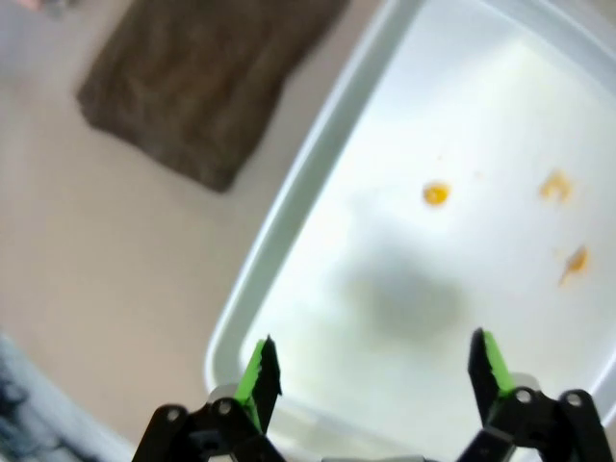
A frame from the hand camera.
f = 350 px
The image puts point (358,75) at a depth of 18.0 centimeters.
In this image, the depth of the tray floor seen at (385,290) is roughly 20.9 centimeters.
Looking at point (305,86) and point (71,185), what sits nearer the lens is point (305,86).
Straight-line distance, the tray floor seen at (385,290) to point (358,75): 12.7 centimeters.
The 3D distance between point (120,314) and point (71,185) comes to 11.1 centimeters.
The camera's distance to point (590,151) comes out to 17.7 centimeters.
